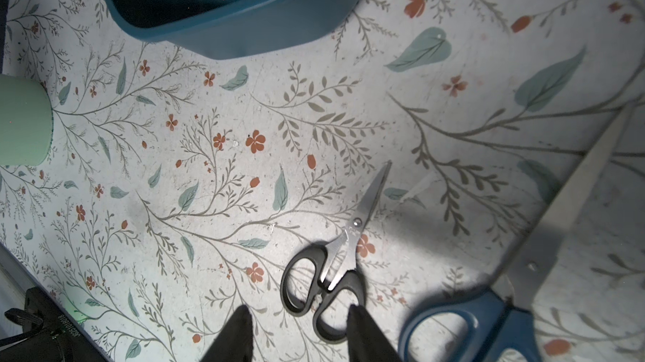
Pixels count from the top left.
Could the gripper sweep through the whole right half of the photo and hit the part of the teal storage box at (180, 8)? no
Which side of centre, right or left, is the only one the part of the teal storage box at (180, 8) is present in? left
Pushing it away from the image centre, which direction does the blade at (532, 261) go: left or right? right
From the camera's view, which way, left or right, would the blade need to slide to meet the gripper? left
